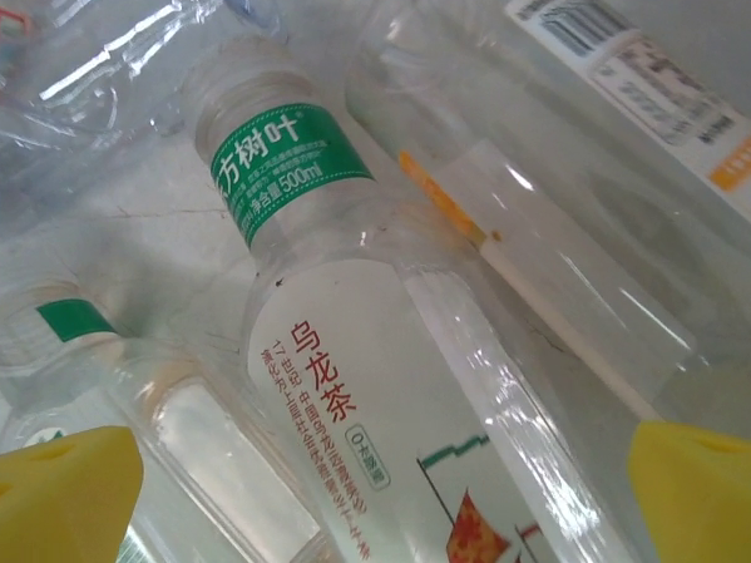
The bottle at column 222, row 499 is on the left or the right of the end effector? left
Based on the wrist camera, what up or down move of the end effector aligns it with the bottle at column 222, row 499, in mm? down: 89
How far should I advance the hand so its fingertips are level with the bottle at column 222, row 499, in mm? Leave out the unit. 58
